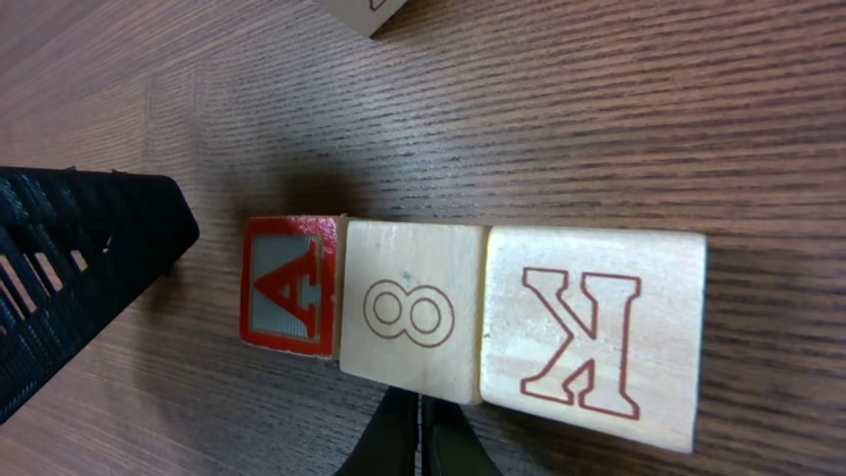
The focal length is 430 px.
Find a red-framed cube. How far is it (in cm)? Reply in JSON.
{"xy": [292, 250], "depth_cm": 9.1}
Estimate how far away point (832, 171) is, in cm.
7.0
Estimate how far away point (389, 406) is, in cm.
7.6
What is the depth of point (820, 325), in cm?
7.0
